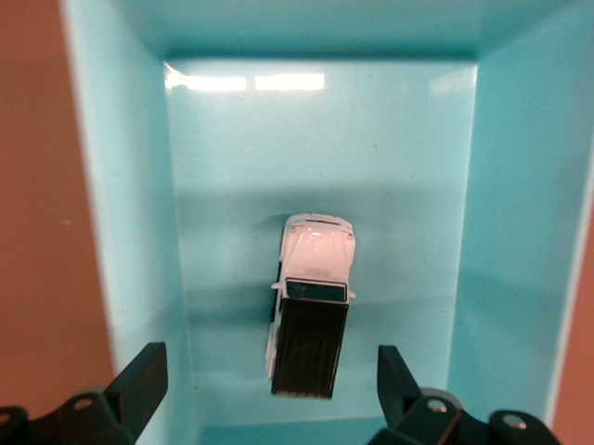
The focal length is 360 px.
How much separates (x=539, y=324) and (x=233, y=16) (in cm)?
24.7

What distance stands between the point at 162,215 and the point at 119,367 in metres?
0.097

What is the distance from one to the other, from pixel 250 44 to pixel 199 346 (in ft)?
0.744

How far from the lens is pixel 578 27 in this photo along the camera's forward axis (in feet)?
0.581

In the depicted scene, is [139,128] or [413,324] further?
[413,324]

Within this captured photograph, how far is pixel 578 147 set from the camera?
18.1 centimetres

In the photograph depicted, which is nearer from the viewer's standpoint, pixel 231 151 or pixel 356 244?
pixel 231 151

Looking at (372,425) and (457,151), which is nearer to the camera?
(457,151)

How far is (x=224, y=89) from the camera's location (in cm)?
24.5

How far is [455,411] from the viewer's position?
103 millimetres

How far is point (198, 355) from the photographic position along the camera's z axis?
0.289 metres

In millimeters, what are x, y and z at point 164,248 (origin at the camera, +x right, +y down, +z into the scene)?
(-89, 17, 238)

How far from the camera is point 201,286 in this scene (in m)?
0.276

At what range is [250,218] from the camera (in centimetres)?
26.7

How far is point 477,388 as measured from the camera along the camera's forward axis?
269mm

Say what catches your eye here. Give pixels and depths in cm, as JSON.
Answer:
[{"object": "whole jeep", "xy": [311, 307], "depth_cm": 22.5}, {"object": "bin", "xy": [131, 233], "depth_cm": 19.0}]

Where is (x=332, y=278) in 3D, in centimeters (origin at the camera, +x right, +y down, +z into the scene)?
(2.2, 3.7, 24.1)

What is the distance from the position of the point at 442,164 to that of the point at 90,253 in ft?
0.886
